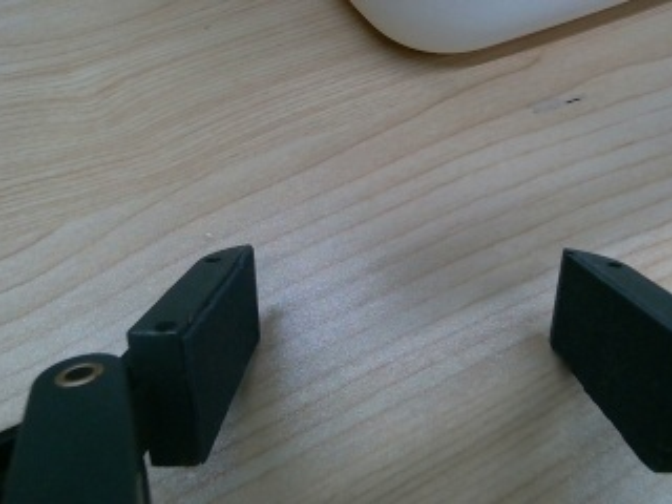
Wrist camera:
> I'm checking: the surface at (337, 316) further than 200 mm from the camera?
No
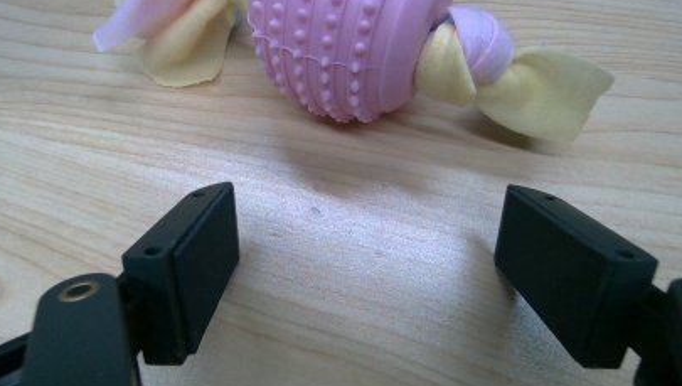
> I'm checking: the surface at (654, 64) further than 260 mm from the camera?
No
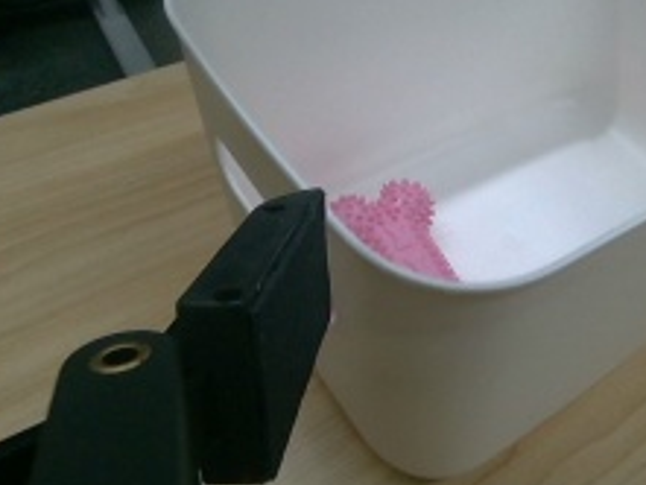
> I'm checking: the surface at (276, 141) further than 400 mm from the camera?
No
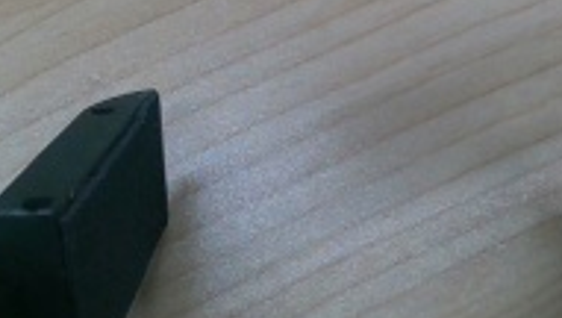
> I'm checking: the surface at (539, 295) further than 200 mm from the camera?
No
